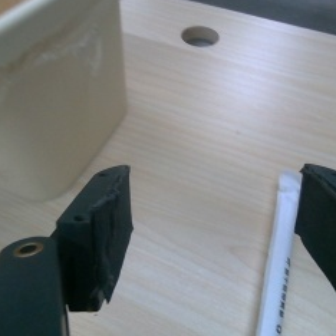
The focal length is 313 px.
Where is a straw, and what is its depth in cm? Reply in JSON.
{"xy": [279, 256], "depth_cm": 22.6}
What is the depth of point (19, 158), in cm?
20.8
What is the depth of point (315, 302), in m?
0.218
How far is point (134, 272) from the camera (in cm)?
22.5
